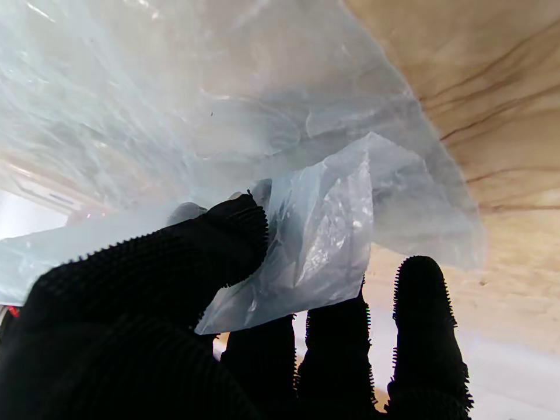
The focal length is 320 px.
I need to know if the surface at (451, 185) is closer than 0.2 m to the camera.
Yep

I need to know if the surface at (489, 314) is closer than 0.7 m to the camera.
Yep

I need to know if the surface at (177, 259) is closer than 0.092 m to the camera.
Yep

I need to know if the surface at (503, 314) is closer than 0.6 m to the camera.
Yep

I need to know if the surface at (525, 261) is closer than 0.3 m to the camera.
Yep

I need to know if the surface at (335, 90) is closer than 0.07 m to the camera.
Nope

